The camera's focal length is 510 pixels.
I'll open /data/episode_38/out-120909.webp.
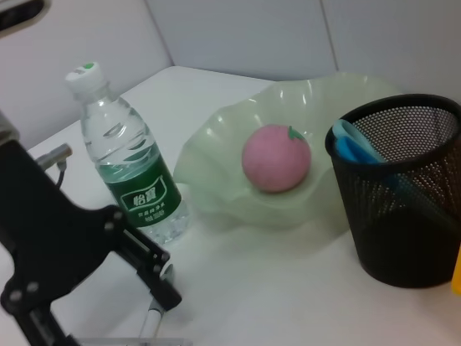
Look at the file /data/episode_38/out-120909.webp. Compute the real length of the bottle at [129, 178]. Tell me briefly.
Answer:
Somewhere around 17.7 centimeters.
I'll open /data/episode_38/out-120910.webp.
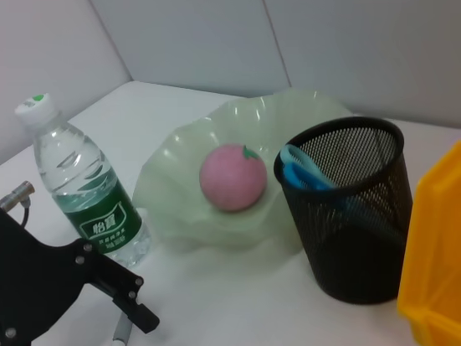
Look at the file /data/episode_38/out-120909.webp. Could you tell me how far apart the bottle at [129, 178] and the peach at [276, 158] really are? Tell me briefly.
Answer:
13.1 centimeters
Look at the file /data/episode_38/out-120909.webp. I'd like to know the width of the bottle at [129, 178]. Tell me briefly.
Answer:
I'd estimate 5.8 centimeters.
